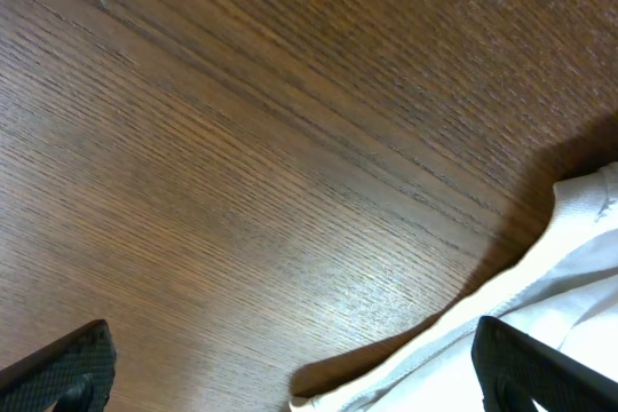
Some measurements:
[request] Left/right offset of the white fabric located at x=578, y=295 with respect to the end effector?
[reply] 121 millimeters right
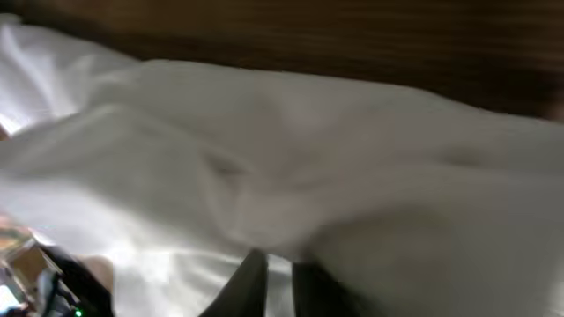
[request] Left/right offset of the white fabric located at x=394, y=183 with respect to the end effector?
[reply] 32 millimeters right
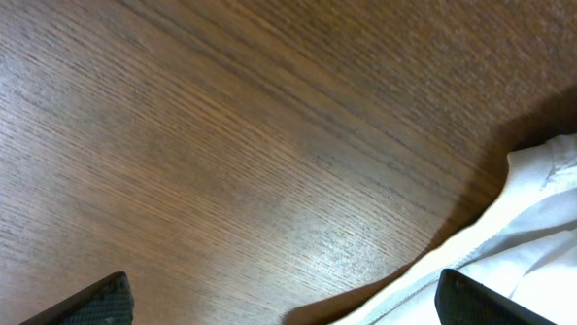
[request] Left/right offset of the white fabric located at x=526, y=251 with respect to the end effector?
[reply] 120 millimeters right
